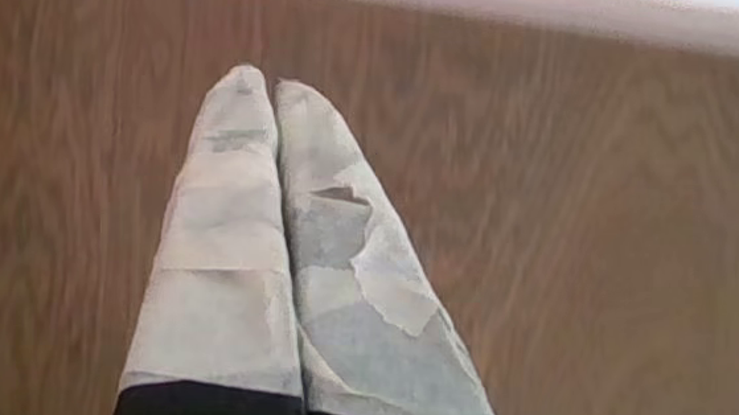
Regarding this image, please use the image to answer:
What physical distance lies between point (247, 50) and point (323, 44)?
0.054 meters

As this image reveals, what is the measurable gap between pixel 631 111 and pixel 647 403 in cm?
20.4

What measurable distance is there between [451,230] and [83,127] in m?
0.268

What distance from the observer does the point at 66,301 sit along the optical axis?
566 millimetres

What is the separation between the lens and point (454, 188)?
0.623 m

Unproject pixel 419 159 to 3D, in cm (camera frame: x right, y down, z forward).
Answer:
(3.2, -3.5, 61.8)

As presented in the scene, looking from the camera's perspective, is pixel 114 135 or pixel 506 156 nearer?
pixel 114 135

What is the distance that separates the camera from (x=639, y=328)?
650 mm

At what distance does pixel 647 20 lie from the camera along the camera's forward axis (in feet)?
2.019

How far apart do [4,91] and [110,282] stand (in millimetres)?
154

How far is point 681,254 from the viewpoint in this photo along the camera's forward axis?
0.657m

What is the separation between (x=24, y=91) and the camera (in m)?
0.559

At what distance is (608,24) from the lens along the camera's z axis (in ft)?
2.050

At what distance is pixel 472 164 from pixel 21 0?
34.0cm

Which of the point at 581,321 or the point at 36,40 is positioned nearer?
the point at 36,40

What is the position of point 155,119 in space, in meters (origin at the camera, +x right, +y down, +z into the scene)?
(-0.150, -0.061, 0.578)

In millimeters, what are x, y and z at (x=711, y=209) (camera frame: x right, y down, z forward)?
(235, -1, 661)

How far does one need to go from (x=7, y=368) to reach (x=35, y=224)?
0.101 metres

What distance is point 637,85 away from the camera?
650 millimetres

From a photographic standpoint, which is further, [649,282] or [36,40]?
[649,282]

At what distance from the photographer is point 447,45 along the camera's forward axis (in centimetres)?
62.1
